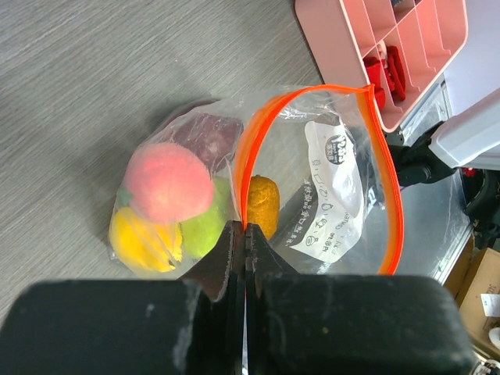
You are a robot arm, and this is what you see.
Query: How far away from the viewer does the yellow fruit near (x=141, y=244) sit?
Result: approx. 280 millimeters
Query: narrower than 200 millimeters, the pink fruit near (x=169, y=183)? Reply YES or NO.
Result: YES
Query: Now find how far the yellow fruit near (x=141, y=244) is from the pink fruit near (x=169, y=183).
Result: approx. 72 millimeters
